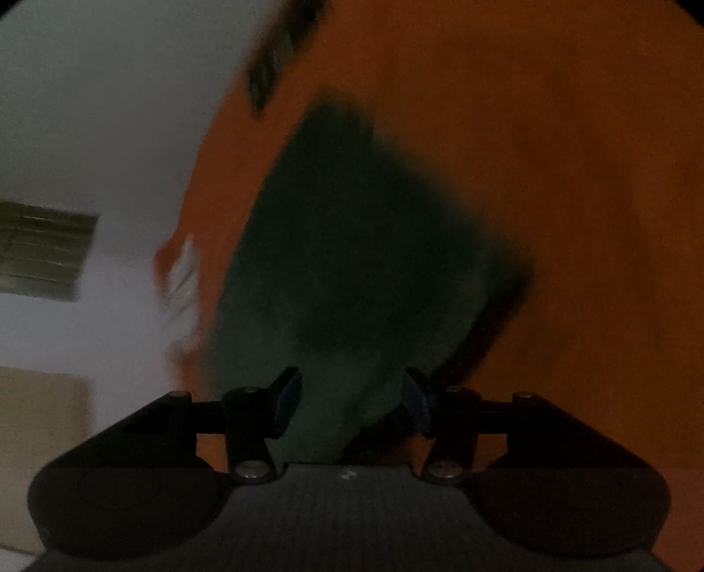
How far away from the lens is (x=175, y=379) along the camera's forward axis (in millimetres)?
992

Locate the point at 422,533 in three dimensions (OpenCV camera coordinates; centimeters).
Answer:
(1.0, 3.5, 4.0)

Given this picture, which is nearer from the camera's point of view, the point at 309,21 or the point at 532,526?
the point at 532,526

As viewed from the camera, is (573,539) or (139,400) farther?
(139,400)

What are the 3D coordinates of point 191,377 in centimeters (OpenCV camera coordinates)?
(-44.5, 20.1, 78.7)

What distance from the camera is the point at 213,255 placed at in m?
0.69

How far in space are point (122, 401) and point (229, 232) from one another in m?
0.74

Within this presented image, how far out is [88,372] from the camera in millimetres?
832

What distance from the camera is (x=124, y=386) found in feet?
2.89

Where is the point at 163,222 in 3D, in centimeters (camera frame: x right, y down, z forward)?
(-96.7, -39.9, 140.9)

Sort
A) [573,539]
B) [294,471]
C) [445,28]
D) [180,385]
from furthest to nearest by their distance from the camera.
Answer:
1. [180,385]
2. [445,28]
3. [294,471]
4. [573,539]

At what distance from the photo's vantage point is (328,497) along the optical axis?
0.05 metres

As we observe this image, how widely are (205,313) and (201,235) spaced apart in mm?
223

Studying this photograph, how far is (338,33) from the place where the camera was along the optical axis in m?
0.37

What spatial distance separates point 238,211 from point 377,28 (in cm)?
40.7

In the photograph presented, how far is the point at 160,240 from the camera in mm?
1359

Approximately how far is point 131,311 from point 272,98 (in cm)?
100.2

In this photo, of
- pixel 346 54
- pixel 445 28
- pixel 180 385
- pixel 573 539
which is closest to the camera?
pixel 573 539

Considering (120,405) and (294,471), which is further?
(120,405)

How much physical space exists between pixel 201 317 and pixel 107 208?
3.813 feet

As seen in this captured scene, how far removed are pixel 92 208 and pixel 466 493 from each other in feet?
6.19

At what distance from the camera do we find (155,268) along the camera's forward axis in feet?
4.11

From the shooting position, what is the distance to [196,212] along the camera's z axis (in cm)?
87.2
